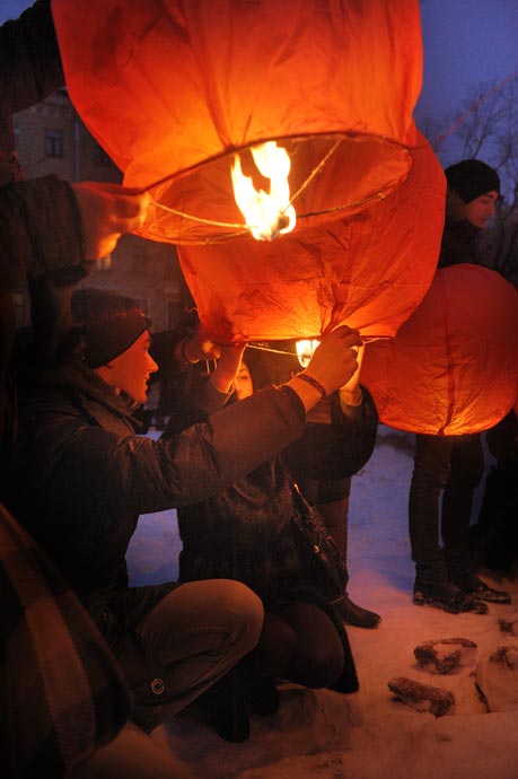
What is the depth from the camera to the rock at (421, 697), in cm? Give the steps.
Edges: (387, 686), (453, 707)
True size across the view ≈ 28.2 cm
Apparent size = √((453 - 387)² + (707 - 686)²) = 69 px
Focal length ≈ 610 px
Depth = focal length × true size / apparent size = 610 × 28.2 / 69 = 249.3 cm
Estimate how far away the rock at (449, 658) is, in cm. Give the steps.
Edges: (414, 660), (476, 652)
True size across the view ≈ 29.1 cm
Apparent size = √((476 - 414)² + (660 - 652)²) = 63 px
Depth = focal length × true size / apparent size = 610 × 29.1 / 63 = 281.8 cm
